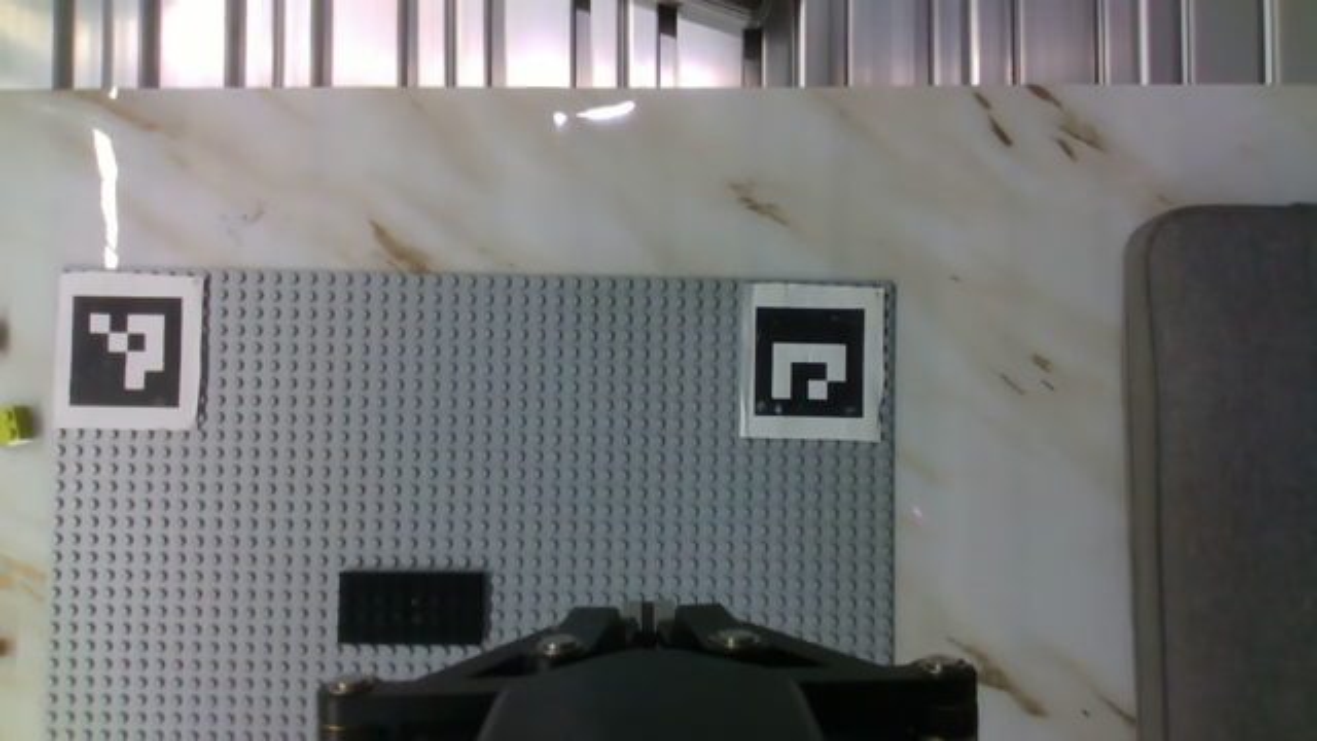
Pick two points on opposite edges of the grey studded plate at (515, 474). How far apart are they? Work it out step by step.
Real size ≈ 38.1 cm
Edge pixels: (54, 505), (892, 505)
Size in the image = 892 − 54 = 838 px
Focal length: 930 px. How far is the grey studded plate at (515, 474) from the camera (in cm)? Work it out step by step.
Depth = focal length × real size / size in the image = 930 × 38.1 / 838 = 42.3 cm
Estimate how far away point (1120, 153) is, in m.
0.430
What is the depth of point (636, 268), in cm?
42.9
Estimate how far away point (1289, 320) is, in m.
0.405
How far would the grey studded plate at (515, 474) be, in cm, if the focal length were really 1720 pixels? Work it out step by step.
Depth = focal length × real size / size in the image = 1720 × 38.1 / 838 = 78.2 cm
